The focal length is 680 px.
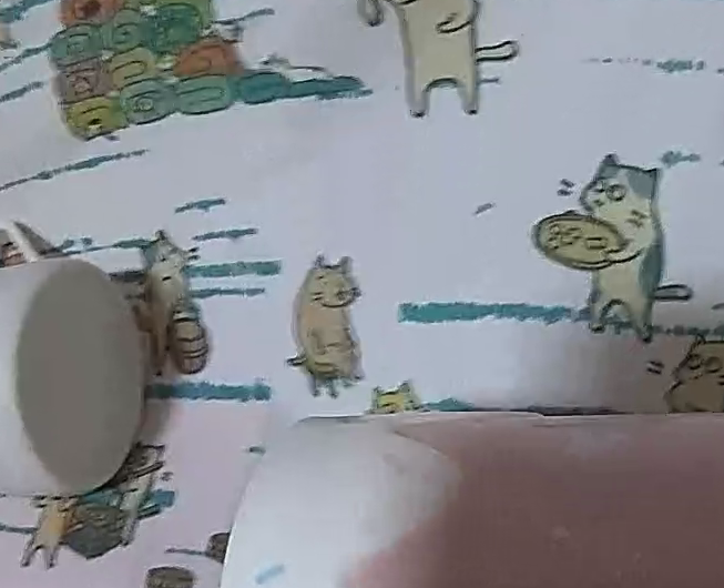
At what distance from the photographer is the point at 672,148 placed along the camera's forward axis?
17.0 cm

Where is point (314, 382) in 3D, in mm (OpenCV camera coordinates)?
(-16, 29, 228)

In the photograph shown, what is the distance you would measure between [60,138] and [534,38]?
0.544ft

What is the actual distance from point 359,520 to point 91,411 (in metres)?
0.149

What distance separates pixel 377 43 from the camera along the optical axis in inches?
7.29

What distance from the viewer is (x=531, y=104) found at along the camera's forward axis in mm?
179

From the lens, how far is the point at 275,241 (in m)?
0.224

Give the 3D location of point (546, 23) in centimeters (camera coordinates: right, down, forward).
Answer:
(4.4, -7.4, 16.8)

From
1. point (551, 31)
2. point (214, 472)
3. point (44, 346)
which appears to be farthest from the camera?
point (214, 472)

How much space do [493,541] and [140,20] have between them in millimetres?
188

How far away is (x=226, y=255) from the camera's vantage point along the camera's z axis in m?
0.233

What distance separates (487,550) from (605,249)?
0.408 feet

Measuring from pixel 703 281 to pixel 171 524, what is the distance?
0.584ft

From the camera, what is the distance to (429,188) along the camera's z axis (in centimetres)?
20.0

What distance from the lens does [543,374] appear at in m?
0.200

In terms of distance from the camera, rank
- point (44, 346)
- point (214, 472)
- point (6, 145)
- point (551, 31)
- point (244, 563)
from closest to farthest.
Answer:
point (244, 563) → point (551, 31) → point (44, 346) → point (214, 472) → point (6, 145)

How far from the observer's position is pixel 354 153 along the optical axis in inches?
8.01

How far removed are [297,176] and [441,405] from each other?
85 mm

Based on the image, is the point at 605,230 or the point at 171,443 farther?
the point at 171,443

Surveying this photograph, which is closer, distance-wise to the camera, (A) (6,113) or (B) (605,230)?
(B) (605,230)

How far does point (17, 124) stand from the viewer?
229 millimetres

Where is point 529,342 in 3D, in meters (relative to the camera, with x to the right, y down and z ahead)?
(0.050, 0.014, 0.201)

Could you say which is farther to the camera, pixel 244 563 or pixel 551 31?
pixel 551 31
